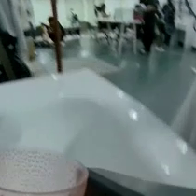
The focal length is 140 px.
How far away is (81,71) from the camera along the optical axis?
0.334 metres

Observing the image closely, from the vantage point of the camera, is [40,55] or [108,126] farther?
[40,55]

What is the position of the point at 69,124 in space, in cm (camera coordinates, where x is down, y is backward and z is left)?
(4.4, -23.2, 4.5)

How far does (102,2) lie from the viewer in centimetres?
426.7

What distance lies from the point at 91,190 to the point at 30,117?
15.9 cm

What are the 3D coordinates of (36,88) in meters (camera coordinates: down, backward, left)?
(-0.020, -0.259, 0.116)

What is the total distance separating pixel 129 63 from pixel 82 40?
219.4 cm

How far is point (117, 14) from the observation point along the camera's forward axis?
139.01 inches

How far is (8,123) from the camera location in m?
0.184

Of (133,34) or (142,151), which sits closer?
(142,151)

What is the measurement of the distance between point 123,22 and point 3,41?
12.313 feet

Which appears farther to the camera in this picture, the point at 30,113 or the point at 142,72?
the point at 142,72

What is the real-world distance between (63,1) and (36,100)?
4832mm

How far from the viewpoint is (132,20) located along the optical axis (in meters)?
3.481

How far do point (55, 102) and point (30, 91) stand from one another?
61 mm

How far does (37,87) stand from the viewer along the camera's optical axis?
261 millimetres

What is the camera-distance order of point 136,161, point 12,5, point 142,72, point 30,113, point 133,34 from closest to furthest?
point 136,161 → point 30,113 → point 12,5 → point 142,72 → point 133,34

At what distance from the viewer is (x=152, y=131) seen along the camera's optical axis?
7.93 inches

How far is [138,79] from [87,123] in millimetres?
2417

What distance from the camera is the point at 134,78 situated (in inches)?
100.40

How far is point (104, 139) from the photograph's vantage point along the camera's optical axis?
0.700ft

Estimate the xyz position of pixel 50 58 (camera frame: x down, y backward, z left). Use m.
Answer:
(-0.928, -3.075, 1.014)

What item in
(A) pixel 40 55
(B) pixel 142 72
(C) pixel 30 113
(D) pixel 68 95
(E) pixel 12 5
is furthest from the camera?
(A) pixel 40 55
